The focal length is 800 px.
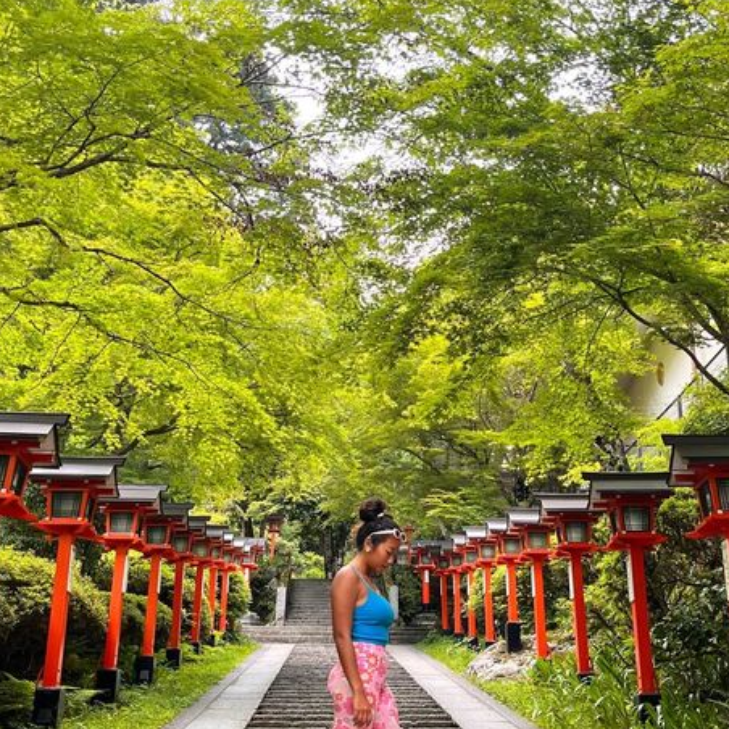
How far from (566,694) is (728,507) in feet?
15.7

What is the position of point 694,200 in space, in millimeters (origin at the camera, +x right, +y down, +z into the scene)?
(2805, -1388, 6759)

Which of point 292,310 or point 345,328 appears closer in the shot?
point 345,328

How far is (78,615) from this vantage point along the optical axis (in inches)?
433

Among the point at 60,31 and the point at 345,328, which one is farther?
the point at 345,328

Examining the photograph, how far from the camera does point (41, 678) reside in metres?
9.46

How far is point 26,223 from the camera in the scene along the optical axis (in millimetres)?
8366

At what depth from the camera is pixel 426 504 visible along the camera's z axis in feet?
81.8

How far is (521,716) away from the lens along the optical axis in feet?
34.6

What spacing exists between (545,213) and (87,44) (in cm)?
396

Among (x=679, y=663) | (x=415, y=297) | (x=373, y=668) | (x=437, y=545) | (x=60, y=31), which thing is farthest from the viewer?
(x=437, y=545)

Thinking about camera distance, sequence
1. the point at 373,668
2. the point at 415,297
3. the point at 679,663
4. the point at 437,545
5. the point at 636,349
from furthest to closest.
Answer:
the point at 437,545 > the point at 636,349 > the point at 679,663 > the point at 415,297 > the point at 373,668

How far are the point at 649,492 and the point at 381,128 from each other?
5348mm

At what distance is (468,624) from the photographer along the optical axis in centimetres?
2264

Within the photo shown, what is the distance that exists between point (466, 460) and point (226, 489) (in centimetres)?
1025

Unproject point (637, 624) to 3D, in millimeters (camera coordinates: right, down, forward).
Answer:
(3265, 3111, 9331)

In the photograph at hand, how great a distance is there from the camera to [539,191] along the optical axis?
6.91 m

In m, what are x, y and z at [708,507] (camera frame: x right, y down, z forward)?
(3.36, 1.39, 7.63)

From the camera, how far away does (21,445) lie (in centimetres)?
783

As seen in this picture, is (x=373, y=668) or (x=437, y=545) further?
(x=437, y=545)

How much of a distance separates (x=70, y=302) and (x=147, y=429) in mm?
6375

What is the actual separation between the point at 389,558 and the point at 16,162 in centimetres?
453

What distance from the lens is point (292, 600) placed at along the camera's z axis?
114 feet
